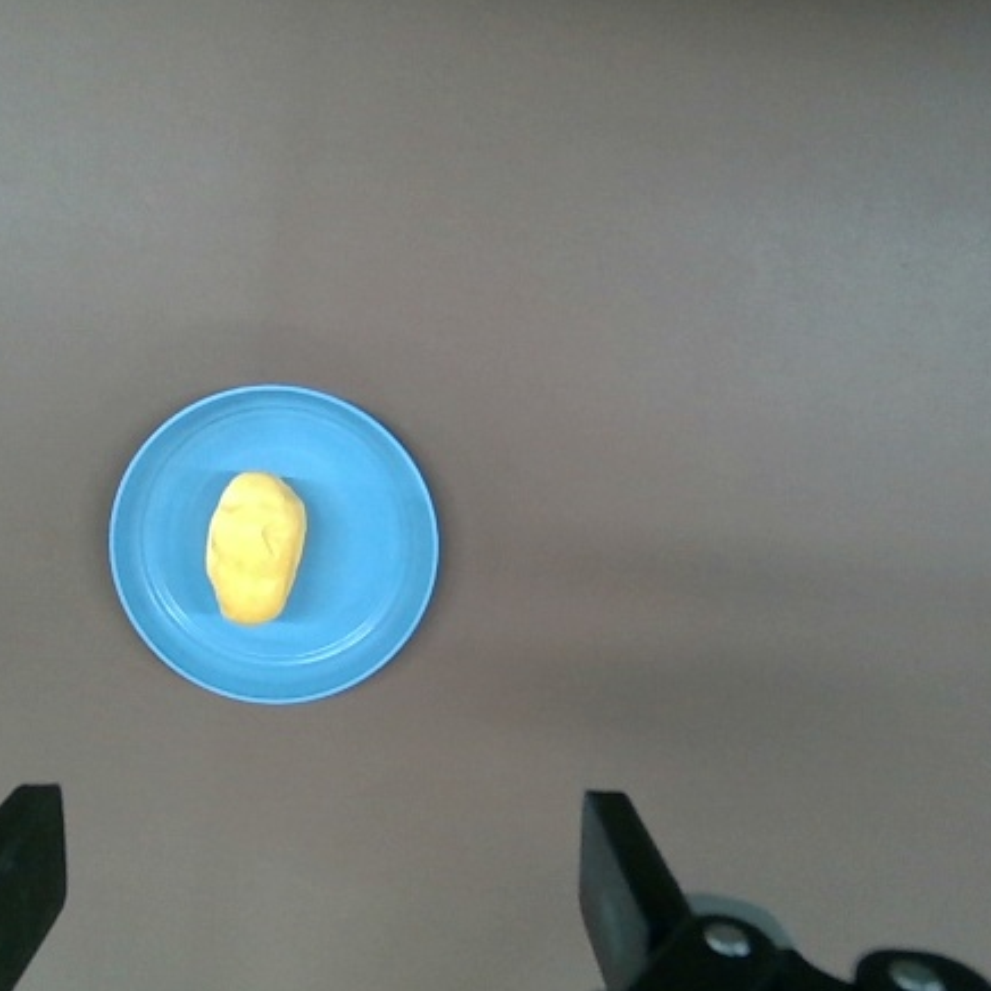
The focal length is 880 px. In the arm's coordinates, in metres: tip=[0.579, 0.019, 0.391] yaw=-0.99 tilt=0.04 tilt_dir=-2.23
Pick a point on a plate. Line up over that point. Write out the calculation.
Plate: at (367, 512)
Where the gripper would land: (358, 493)
Gap right in the picture: about 0.005 m
Gap up in the picture: about -0.012 m
Picture right, in the arm's axes = (cos(yaw), sin(yaw)) = (cos(-0.99), sin(-0.99)) = (0.549, -0.836)
Picture up, in the arm's axes = (-sin(yaw), cos(yaw)) = (0.836, 0.549)
Move = gap right * picture right + gap up * picture up = 0.005 * (0.549, -0.836) + (-0.012) * (0.836, 0.549) = (-0.007, -0.011) m
Goal = tip + move = (0.579, 0.019) + (-0.007, -0.011) = (0.572, 0.008) m
Length of the move = sqrt((-0.007)^2 + (-0.011)^2) = 0.013 m
Already lined up (within 0.02 m)? 0.013 < 0.02, so yes
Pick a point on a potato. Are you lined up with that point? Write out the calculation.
Potato: at (257, 546)
Where the gripper would land: (358, 493)
Gap right in the picture: about -0.056 m
Gap up in the picture: about -0.021 m
Picture right, in the arm's axes = (cos(yaw), sin(yaw)) = (cos(-0.99), sin(-0.99)) = (0.549, -0.836)
Picture up, in the arm's axes = (-sin(yaw), cos(yaw)) = (0.836, 0.549)
Move = gap right * picture right + gap up * picture up = -0.056 * (0.549, -0.836) + (-0.021) * (0.836, 0.549) = (-0.048, 0.035) m
Goal = tip + move = (0.579, 0.019) + (-0.048, 0.035) = (0.531, 0.054) m
Length of the move = sqrt((-0.048)^2 + 0.035^2) = 0.059 m
Lined up (within 0.02 m)? 0.059 >= 0.02, so no
